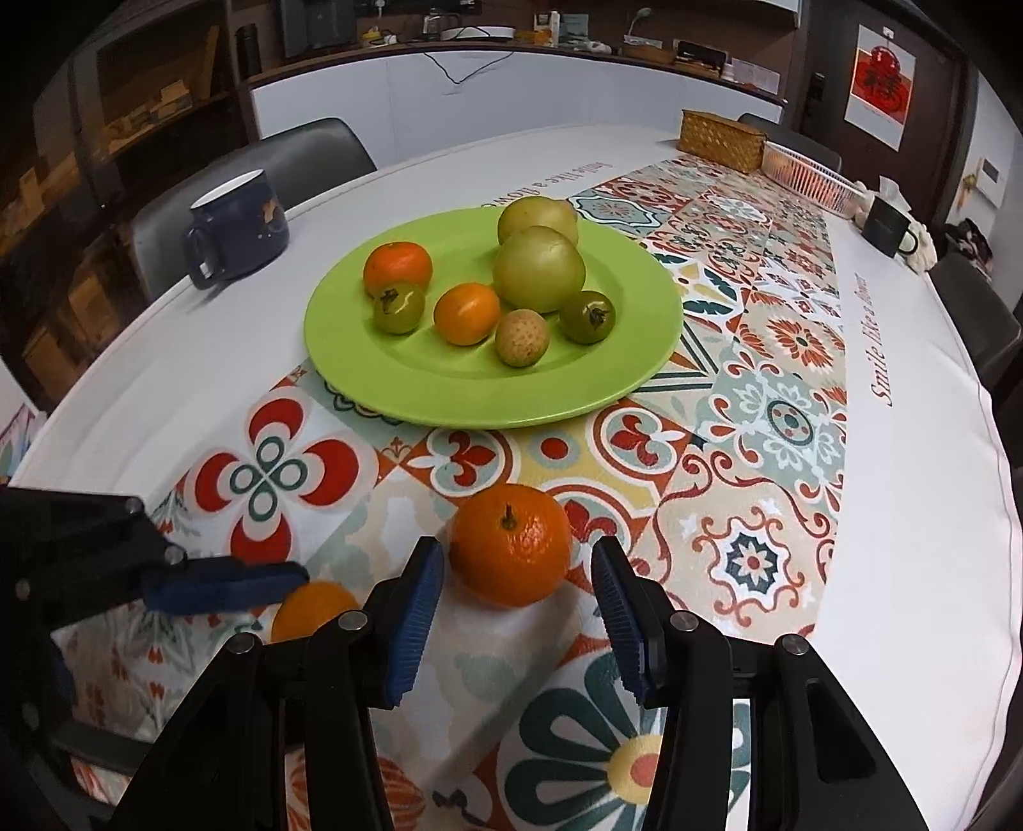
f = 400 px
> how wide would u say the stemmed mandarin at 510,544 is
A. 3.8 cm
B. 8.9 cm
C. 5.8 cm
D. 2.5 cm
A
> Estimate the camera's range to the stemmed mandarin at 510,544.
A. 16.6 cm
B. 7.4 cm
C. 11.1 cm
C
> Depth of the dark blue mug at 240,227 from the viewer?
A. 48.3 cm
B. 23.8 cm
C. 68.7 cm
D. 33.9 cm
B
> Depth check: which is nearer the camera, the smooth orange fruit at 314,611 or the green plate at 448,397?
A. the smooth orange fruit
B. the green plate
A
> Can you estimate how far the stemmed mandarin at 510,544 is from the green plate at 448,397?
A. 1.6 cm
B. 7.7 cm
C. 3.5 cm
B
